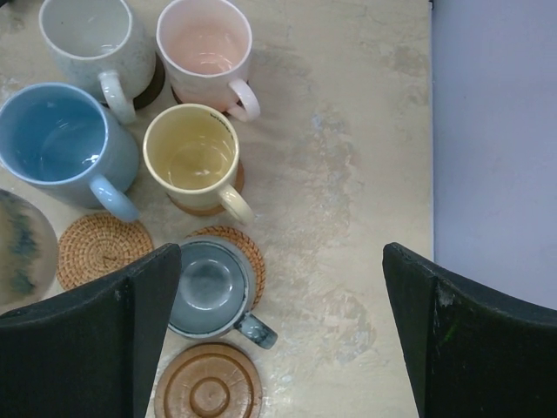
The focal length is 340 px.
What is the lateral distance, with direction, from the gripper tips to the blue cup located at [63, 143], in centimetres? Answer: Left by 23.3 centimetres
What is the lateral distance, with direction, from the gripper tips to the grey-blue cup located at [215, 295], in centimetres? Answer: Left by 7.2 centimetres
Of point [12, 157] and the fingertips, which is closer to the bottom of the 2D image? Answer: The fingertips
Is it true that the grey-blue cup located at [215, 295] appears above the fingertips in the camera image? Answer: No
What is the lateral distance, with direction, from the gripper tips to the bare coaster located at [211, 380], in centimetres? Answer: Left by 7.5 centimetres
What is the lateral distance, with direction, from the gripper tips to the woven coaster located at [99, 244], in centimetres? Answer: Left by 19.4 centimetres
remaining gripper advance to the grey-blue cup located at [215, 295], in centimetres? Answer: 7.8 centimetres
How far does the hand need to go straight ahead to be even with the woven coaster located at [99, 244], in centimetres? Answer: 11.9 centimetres
